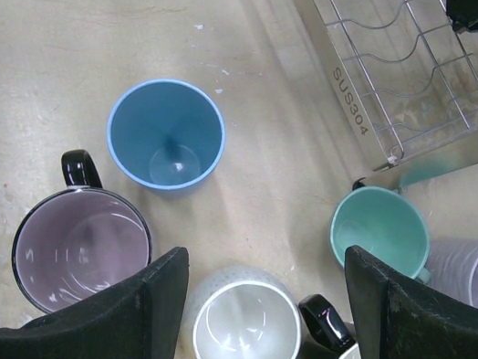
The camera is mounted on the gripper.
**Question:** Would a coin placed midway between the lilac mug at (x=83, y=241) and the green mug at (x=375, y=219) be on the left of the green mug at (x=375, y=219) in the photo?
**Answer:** yes

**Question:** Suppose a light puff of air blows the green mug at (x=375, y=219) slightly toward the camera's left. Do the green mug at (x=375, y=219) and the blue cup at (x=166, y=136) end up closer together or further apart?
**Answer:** closer together

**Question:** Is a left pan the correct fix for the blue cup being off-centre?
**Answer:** yes

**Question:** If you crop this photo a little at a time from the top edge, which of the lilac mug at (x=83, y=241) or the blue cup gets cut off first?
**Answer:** the blue cup

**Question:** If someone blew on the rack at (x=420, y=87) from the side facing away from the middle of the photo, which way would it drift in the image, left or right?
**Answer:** left

